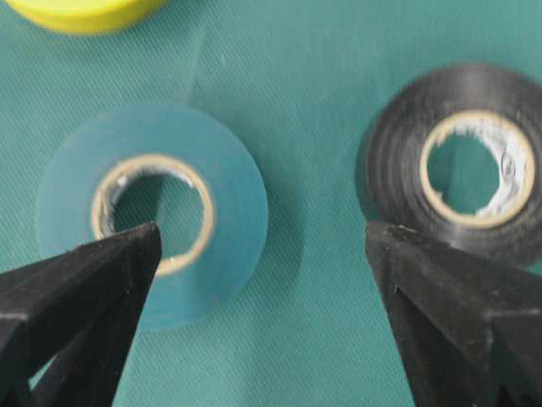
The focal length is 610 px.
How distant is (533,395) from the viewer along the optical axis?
77 millimetres

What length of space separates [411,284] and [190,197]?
0.344 feet

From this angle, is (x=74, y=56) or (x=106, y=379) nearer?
(x=106, y=379)

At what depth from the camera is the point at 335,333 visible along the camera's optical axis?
0.207 meters

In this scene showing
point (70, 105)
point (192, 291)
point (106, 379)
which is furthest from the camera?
point (70, 105)

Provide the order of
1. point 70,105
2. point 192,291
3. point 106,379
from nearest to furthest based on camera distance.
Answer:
point 106,379 < point 192,291 < point 70,105

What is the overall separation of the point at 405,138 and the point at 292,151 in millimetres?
39

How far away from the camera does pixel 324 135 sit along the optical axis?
0.212 metres

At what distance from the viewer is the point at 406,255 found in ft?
0.405

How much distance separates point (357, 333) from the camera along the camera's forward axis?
8.16 inches

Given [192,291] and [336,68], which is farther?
[336,68]

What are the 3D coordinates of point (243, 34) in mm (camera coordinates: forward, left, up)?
(214, 10, 59)

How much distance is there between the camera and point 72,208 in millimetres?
189

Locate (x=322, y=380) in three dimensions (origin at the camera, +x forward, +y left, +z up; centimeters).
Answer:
(20.5, -1.7, -6.0)

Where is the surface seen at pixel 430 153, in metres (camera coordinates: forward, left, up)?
(0.213, -0.055, 0.017)

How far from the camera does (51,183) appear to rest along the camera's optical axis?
0.190 metres

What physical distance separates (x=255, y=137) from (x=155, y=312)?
0.068m

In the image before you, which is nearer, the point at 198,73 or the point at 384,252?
the point at 384,252

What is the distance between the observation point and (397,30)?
0.712ft

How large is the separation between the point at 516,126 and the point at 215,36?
0.104m

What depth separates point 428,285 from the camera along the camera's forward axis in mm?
111

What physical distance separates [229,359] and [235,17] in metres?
0.118

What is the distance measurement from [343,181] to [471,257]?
97 millimetres
